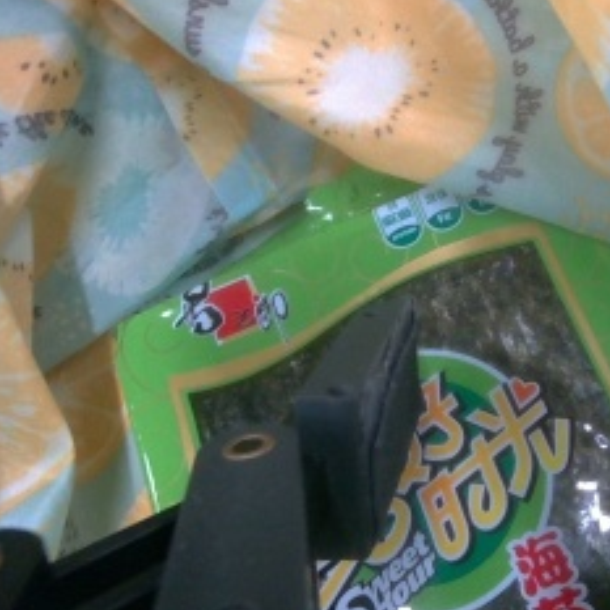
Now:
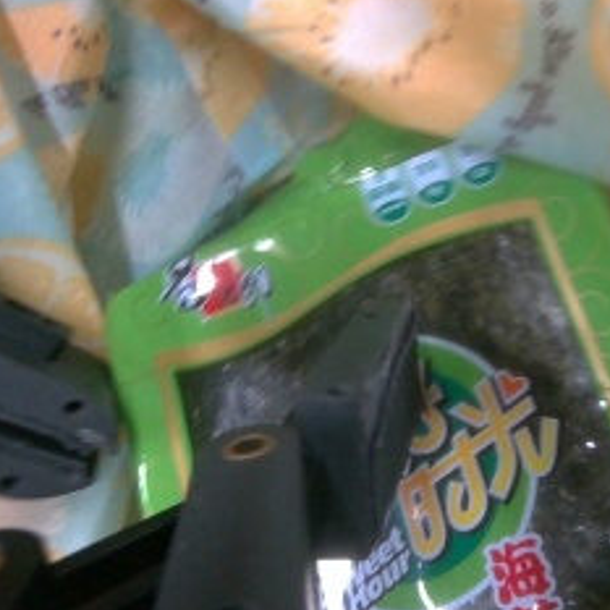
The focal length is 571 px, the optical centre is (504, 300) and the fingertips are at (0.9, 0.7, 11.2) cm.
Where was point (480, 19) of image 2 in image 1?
[456, 76]
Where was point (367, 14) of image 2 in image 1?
[351, 69]
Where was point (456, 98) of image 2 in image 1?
[434, 149]
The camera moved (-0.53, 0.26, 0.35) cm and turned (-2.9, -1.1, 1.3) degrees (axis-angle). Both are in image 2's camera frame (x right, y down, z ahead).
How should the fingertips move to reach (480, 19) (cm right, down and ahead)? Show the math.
Match in image 1: (456, 76)
Lens distortion: small
Without the rotation = (456, 76) rotated by (2.9, 1.1, -1.3) degrees = (461, 43)
Disparity in y = 43 - 19 = 24 px
Pixels from centre = 43 - 300 = -257 px
Depth = (focal length · move down - pixels from centre · move ahead) / disparity = (571 · 0.26 - (-257) · 0.35) / 24 = (148.46 - (-89.95)) / 24 = 238.41 / 24 = 9.9 cm
Right of the camera = (x - centre x) · depth / focal length = (480 - 504) · 9.9 / 571 = -0.4 cm
Down from the camera = (y - centre y) · depth / focal length = (19 - 300) · 9.9 / 571 = -4.9 cm
Offset = (right, down, depth) - fingertips = (-0.4, -4.9, 9.9) - (0.9, 0.7, 11.2) = (-1.3, -5.6, -1.3) cm
If I closed now, would that point be between the fingertips? no
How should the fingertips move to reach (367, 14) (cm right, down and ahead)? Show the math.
Match in image 1: (351, 69)
Lens distortion: small
Without the rotation = (351, 69) rotated by (2.9, 1.1, -1.3) degrees = (354, 39)
Disparity in y = 39 - 14 = 25 px
Pixels from centre = 39 - 300 = -261 px
Depth = (focal length · move down - pixels from centre · move ahead) / disparity = (571 · 0.26 - (-261) · 0.35) / 25 = (148.46 - (-91.35)) / 25 = 239.81 / 25 = 9.6 cm
Right of the camera = (x - centre x) · depth / focal length = (367 - 504) · 9.6 / 571 = -2.3 cm
Down from the camera = (y - centre y) · depth / focal length = (14 - 300) · 9.6 / 571 = -4.8 cm
Offset = (right, down, depth) - fingertips = (-2.3, -4.8, 9.6) - (0.9, 0.7, 11.2) = (-3.2, -5.5, -1.6) cm
If I closed now, would that point be between the fingertips? no
